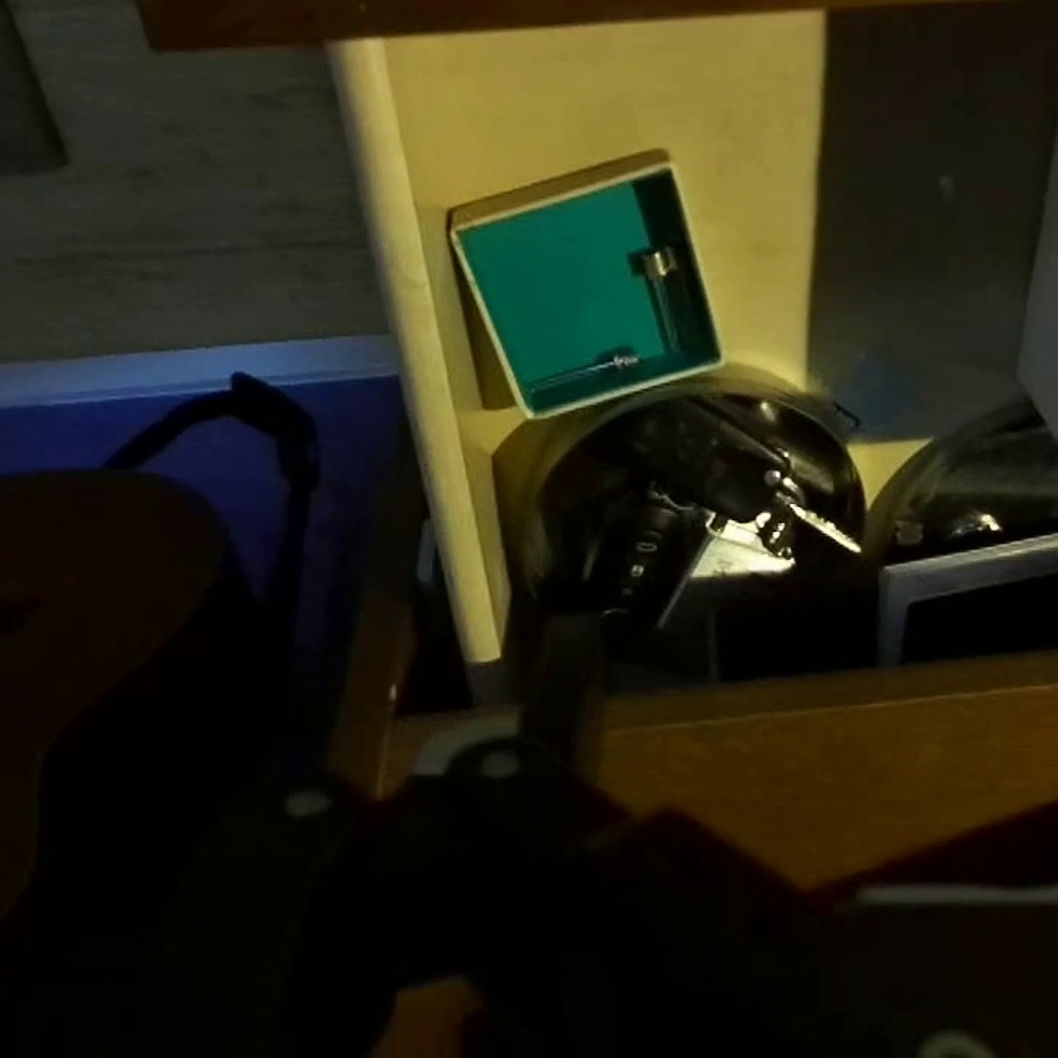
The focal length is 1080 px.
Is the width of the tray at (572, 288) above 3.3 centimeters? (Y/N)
Y.

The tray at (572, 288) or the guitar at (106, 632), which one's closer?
Comparing the guitar at (106, 632) with the tray at (572, 288), the nearer to the camera is the tray.

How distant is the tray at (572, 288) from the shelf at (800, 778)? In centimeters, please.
From the shelf at (800, 778) to the tray at (572, 288) it is 17.3 centimeters.

